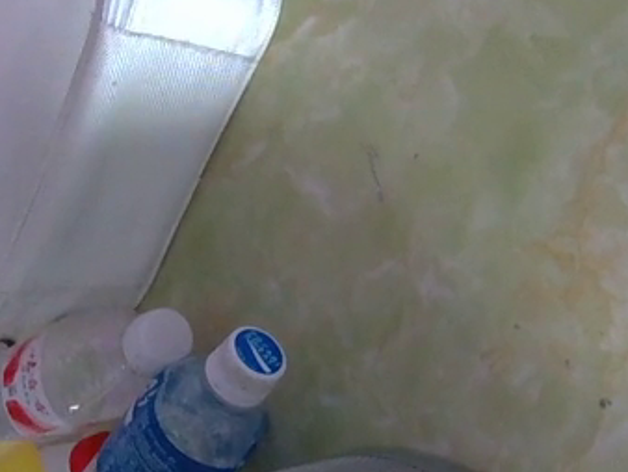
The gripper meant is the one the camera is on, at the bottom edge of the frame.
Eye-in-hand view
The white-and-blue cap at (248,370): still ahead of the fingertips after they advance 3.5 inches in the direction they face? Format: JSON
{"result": true}
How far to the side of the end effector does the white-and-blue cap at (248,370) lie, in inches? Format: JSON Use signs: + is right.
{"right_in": -2.2}
